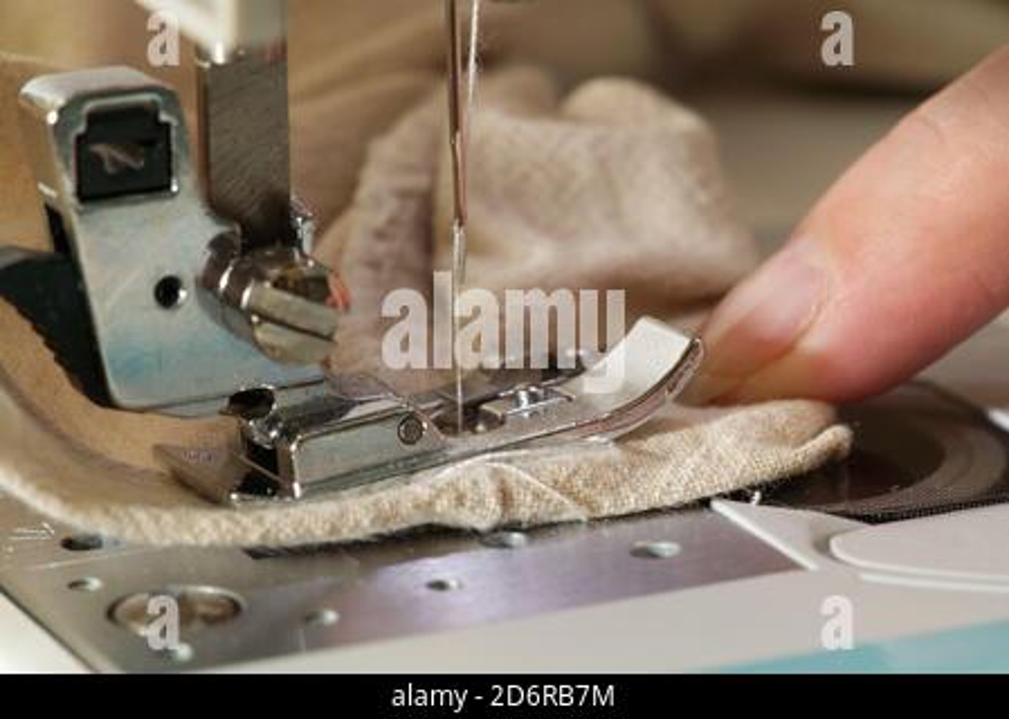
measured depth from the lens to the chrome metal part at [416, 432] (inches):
9
